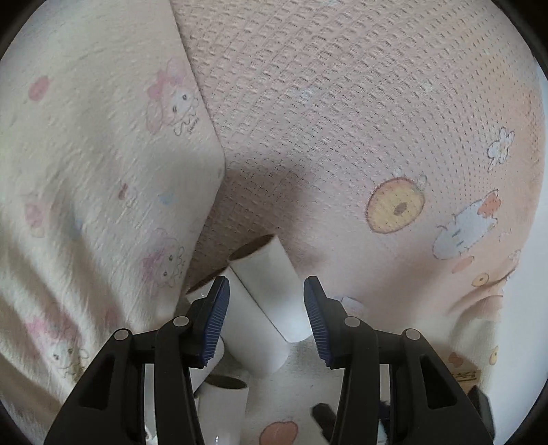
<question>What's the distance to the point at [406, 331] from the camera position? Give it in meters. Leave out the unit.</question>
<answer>0.066</answer>
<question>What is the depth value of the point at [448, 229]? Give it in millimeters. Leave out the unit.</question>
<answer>202</answer>
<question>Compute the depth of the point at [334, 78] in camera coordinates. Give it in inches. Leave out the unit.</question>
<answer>4.1</answer>
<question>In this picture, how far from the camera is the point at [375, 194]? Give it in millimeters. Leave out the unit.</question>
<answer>155</answer>
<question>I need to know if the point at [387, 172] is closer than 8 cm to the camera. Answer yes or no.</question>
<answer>No</answer>
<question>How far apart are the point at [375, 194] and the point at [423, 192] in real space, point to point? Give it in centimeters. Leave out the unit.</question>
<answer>5.3</answer>
